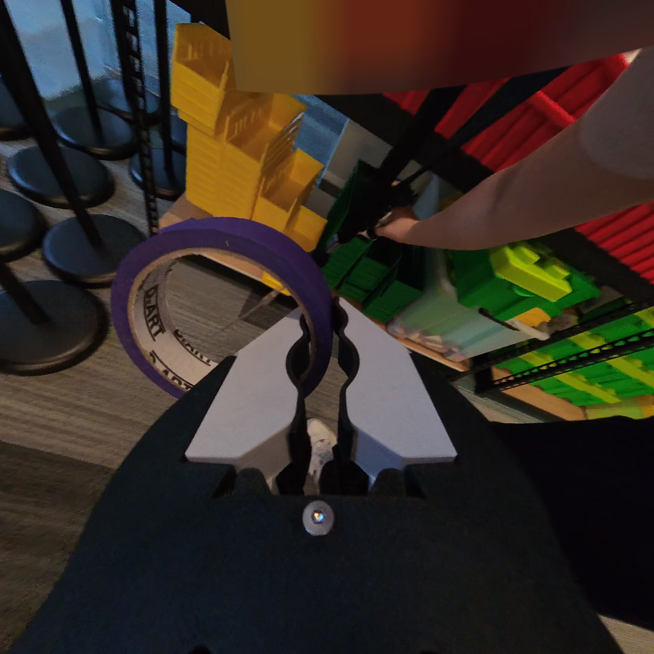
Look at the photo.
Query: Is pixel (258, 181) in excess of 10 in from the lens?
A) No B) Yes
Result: B
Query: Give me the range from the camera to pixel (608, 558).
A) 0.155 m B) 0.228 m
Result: B
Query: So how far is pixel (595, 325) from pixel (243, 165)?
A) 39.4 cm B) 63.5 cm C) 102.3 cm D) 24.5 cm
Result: C
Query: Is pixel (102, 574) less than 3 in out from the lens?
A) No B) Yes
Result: B
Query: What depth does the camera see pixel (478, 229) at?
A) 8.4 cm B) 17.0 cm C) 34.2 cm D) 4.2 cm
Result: C
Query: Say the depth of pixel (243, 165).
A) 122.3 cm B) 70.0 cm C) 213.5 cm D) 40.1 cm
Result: B
